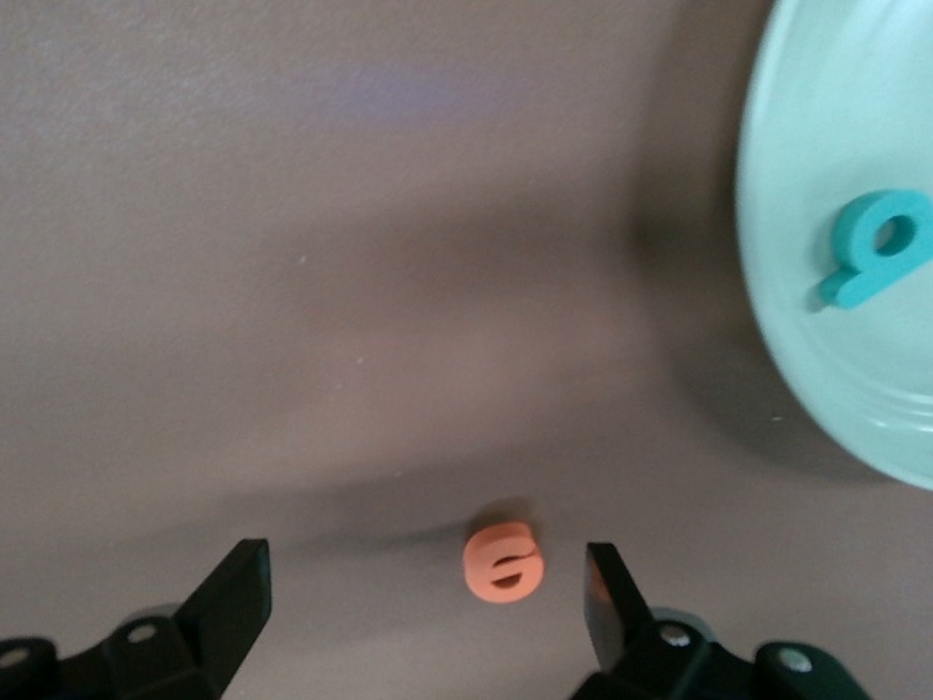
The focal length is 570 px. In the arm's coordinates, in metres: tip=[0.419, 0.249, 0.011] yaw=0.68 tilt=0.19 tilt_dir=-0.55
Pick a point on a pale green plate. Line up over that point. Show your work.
Pale green plate: pixel (837, 127)
Spot straight below the gripper: (432, 519)
Error right in the image ≈ 0.110 m
Error up in the image ≈ 0.117 m
Image right, in the arm's axes = (cos(yaw), sin(yaw)) = (cos(0.68), sin(0.68)) = (0.778, 0.629)
Image up, in the arm's axes = (-sin(yaw), cos(yaw)) = (-0.629, 0.778)
Move = error right × image right + error up × image up = 0.110 × (0.778, 0.629) + 0.117 × (-0.629, 0.778) = (0.012, 0.160) m
Goal = tip + move = (0.419, 0.249) + (0.012, 0.160) = (0.431, 0.409) m
Length of the move = √(0.012² + 0.160²) = 0.160 m
Lined up before moving (within 0.02 m)? 0.160 ≥ 0.02, so no
